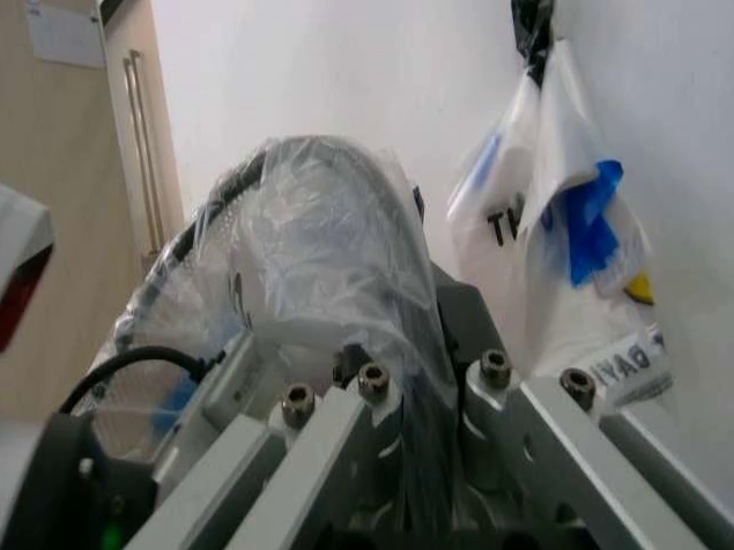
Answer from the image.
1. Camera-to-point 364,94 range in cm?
55.9 cm or so.
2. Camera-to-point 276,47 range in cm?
64.6 cm or so.
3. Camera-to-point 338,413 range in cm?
7.6 cm or so.
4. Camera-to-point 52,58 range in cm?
170.4 cm or so.
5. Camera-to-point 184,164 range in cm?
85.5 cm or so.
